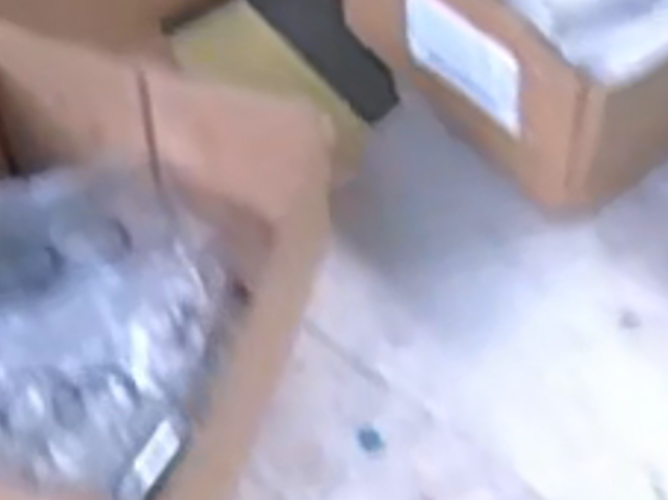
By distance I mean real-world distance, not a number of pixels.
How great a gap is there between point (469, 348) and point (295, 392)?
0.231 feet

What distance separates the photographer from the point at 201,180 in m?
0.68

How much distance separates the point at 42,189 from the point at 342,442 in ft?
0.49

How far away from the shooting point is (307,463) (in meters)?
0.66

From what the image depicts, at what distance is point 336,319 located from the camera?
690 millimetres

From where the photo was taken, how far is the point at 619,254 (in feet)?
2.30

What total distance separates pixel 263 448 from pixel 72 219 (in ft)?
0.38

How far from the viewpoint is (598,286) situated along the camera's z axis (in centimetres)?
69.2

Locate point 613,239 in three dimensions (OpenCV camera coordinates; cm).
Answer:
(11.5, -0.4, 70.3)

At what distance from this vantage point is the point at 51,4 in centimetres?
74.8

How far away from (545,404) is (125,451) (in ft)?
0.54

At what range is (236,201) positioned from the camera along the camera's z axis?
0.67 m

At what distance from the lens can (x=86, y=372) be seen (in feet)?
2.06

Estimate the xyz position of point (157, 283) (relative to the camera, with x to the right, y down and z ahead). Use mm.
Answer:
(-66, 13, 657)

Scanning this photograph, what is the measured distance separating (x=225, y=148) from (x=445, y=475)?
0.493 ft

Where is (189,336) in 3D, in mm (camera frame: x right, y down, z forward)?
(-53, 32, 648)

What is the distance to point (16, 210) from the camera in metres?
0.67
